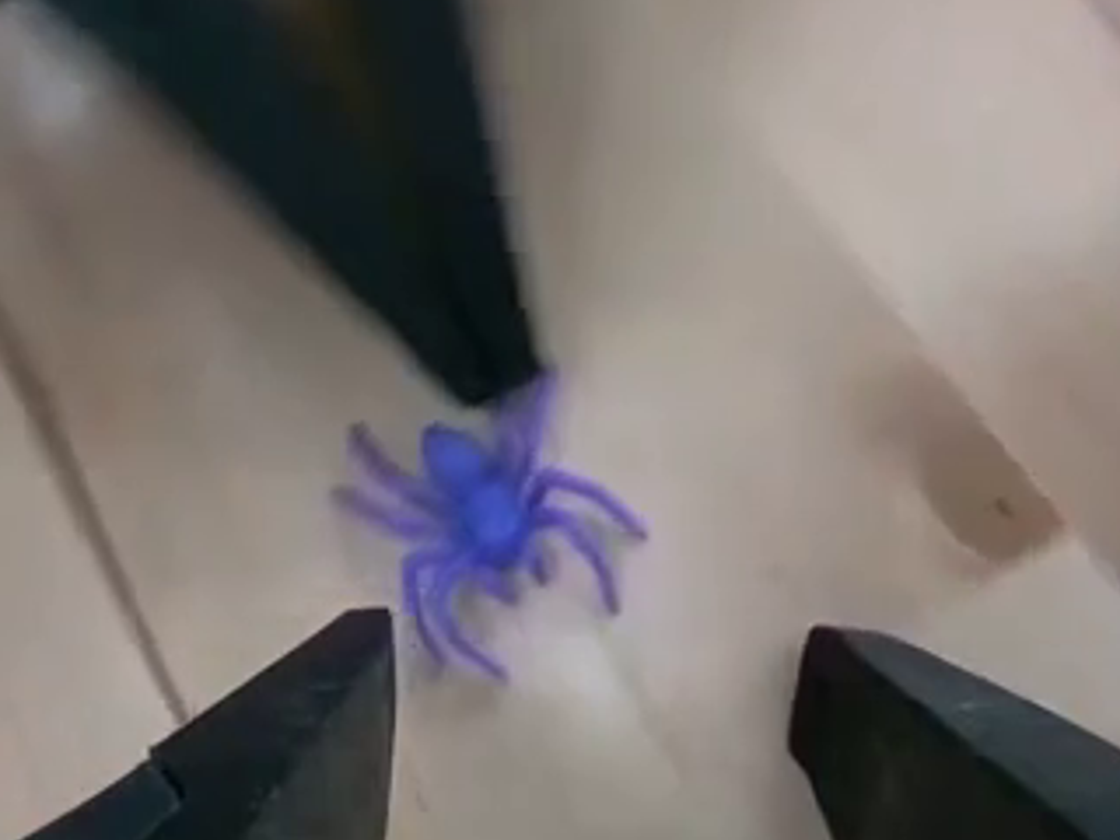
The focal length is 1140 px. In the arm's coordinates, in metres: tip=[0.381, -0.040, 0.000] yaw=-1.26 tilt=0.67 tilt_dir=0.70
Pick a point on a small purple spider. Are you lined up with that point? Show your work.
Small purple spider: pixel (477, 516)
Spot straight below the gripper: (634, 677)
Error right in the picture ≈ -0.016 m
Error up in the picture ≈ 0.017 m
Picture right, in the arm's axes = (cos(yaw), sin(yaw)) = (cos(-1.26), sin(-1.26)) = (0.306, -0.952)
Picture up, in the arm's axes = (-sin(yaw), cos(yaw)) = (0.952, 0.306)
Move = error right × picture right + error up × picture up = -0.016 × (0.306, -0.952) + 0.017 × (0.952, 0.306) = (0.011, 0.020) m
New position = tip + move = (0.381, -0.040) + (0.011, 0.020) = (0.392, -0.020) m
Length of the move = √(0.011² + 0.020²) = 0.023 m
Lined up (within 0.02 m)? 0.023 ≥ 0.02, so no
